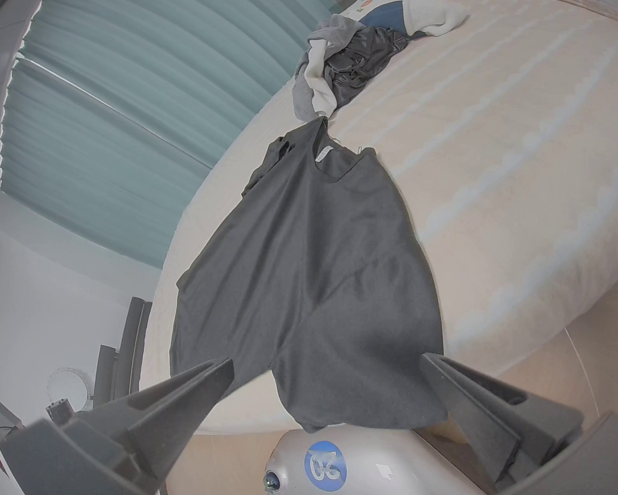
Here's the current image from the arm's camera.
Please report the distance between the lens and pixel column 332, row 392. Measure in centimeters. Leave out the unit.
14.1

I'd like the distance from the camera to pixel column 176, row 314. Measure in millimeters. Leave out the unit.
513

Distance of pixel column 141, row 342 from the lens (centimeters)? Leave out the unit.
171.1

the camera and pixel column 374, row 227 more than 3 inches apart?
yep

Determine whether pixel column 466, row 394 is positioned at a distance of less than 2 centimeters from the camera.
nope

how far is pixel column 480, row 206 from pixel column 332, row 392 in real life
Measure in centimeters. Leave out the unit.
18.5

